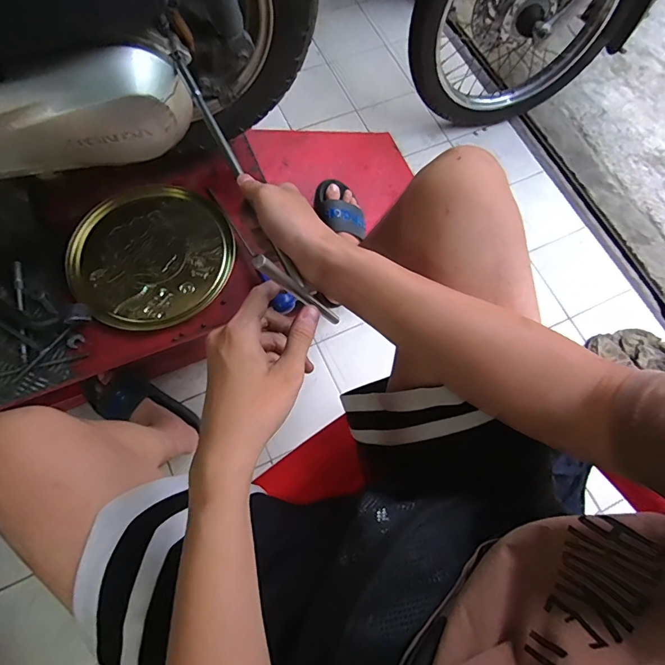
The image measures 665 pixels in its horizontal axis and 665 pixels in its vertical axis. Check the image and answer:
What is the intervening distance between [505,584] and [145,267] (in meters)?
0.652

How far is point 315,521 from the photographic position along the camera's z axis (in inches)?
17.71

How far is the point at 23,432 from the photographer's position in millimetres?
399

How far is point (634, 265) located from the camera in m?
1.131

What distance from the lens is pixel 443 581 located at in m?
0.334

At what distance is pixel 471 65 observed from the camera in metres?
1.331

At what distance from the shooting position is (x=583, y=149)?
4.217 ft

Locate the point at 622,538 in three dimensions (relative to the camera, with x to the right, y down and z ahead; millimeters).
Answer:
(177, 126, 259)

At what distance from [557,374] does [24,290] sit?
29.53 inches

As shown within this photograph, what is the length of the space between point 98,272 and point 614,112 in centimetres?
154.0

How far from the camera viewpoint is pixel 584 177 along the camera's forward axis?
4.069 feet

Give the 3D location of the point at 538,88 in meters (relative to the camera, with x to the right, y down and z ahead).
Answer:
(0.552, -0.653, 1.135)

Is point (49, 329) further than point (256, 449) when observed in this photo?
Yes

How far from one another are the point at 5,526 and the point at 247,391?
0.274 meters

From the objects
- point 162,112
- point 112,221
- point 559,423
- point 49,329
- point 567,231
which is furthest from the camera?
point 567,231

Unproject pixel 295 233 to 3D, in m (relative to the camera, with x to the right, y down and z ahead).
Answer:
(-0.030, -0.082, 0.350)

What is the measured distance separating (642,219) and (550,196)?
11.72 inches

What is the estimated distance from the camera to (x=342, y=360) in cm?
97.0

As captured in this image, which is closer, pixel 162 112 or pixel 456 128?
pixel 162 112

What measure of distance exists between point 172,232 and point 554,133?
1.192m

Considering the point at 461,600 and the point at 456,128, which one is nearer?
the point at 461,600

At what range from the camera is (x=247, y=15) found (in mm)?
566

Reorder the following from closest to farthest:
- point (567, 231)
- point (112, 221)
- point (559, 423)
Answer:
point (559, 423)
point (112, 221)
point (567, 231)
